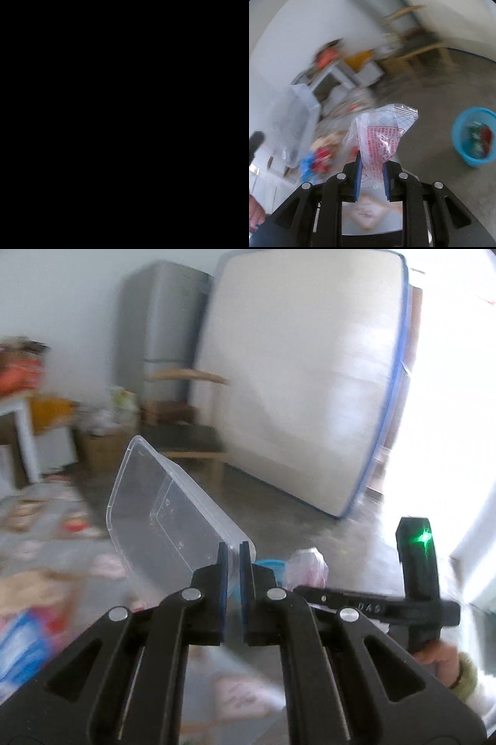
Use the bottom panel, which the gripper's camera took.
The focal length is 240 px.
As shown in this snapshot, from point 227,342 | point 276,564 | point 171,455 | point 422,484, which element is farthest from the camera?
point 422,484

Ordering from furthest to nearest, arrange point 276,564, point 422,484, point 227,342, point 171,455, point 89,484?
point 422,484
point 227,342
point 89,484
point 171,455
point 276,564

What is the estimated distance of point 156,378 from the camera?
1.06m

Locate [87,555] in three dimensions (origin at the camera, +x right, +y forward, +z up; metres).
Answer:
(-0.286, 0.340, -0.108)

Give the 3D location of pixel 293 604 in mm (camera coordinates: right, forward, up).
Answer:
(16, 74, -37)

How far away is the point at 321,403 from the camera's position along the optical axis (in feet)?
4.11

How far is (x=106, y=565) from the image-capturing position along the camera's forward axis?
13.12 inches

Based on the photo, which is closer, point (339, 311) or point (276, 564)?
point (276, 564)

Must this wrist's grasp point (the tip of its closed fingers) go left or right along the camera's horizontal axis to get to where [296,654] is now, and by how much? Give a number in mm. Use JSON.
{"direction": "right", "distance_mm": 21}

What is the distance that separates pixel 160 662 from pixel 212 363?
1.89 metres

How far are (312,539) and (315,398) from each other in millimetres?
813

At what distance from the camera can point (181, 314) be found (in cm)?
143.3

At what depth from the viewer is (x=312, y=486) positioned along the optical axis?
1.45 m

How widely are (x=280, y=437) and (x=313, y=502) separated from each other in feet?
1.55

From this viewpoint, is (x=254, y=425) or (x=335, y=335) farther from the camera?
(x=254, y=425)

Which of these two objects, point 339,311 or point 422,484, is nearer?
point 339,311

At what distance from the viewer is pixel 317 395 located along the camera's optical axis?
1249mm

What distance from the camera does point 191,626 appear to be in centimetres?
6.8

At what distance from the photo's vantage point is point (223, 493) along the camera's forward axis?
1.46 m

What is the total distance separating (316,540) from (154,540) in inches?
44.10

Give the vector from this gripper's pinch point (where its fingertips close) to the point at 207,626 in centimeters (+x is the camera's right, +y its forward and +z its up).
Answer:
(-0.5, -6.5, -0.9)

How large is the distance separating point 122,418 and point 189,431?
0.81m

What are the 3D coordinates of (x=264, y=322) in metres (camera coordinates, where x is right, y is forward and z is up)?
(0.124, 1.257, 1.165)

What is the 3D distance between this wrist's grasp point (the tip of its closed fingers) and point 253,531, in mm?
1088

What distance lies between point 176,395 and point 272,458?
3.354ft

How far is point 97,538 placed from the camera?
1.251 ft

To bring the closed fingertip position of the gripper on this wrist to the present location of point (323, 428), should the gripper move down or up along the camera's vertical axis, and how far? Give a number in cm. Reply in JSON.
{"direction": "up", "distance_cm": 43.5}
